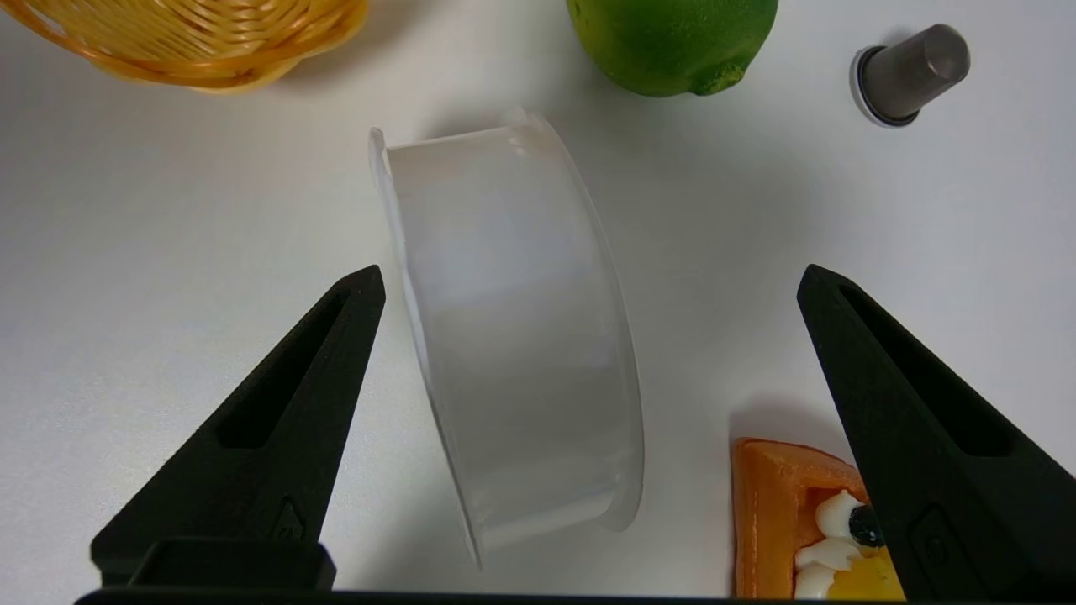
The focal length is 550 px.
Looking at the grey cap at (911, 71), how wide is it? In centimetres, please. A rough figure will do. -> 3 centimetres
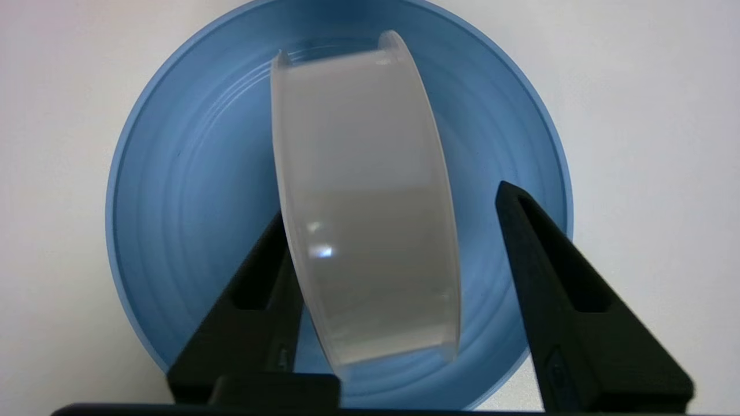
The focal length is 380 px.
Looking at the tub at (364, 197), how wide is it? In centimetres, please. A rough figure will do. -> 4 centimetres
